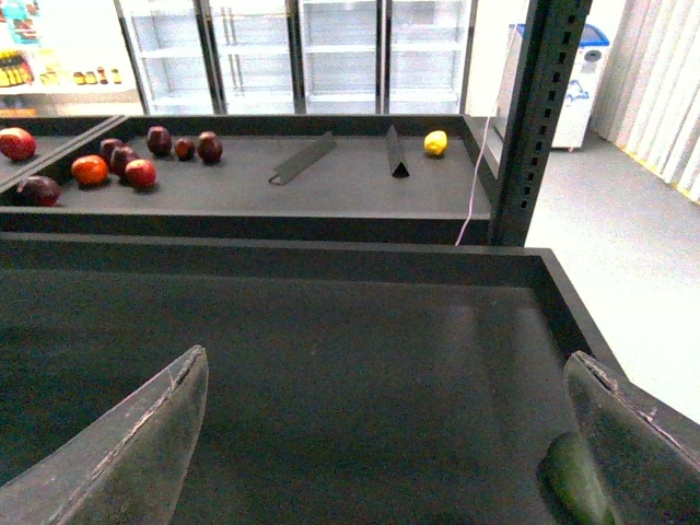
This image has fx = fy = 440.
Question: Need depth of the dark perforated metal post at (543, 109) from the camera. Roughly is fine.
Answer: 0.64 m.

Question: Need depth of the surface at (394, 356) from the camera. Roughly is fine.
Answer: 0.64 m.

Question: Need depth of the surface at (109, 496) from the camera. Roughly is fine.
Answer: 0.07 m.

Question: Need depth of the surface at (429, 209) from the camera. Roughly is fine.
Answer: 0.99 m.

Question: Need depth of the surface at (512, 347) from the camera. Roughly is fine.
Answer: 0.65 m.

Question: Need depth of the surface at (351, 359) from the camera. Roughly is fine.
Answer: 0.64 m.

